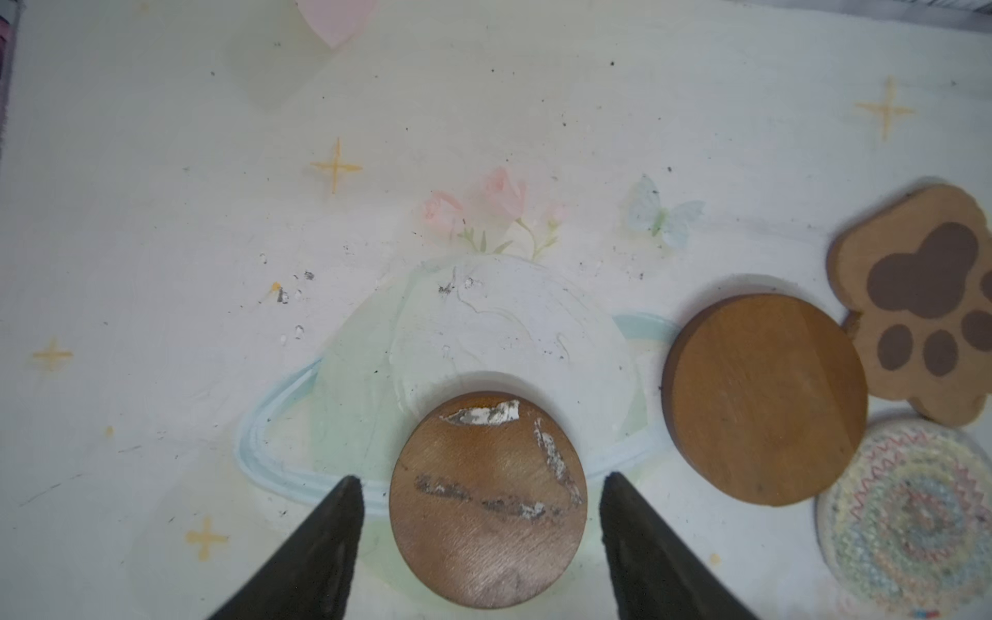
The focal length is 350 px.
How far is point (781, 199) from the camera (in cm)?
20.6
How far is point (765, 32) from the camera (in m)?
0.208
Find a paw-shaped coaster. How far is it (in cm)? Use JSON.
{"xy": [894, 272], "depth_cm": 19.9}
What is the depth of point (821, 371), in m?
0.194
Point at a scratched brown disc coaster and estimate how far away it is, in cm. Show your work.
Position in the image: (487, 489)
Edges: (390, 493), (586, 507)
Size in the image = sqrt((586 - 390)^2 + (507 - 493)^2) = 196 px
Real size ≈ 10.9 cm
Depth = focal length * real size / size in the image = 350 * 10.9 / 196 = 19.5 cm
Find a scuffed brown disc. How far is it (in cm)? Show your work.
Position in the image: (762, 382)
Edges: (678, 338), (852, 455)
Size in the image = sqrt((852 - 678)^2 + (455 - 338)^2) = 210 px
Real size ≈ 11.3 cm
Depth = focal length * real size / size in the image = 350 * 11.3 / 210 = 18.8 cm
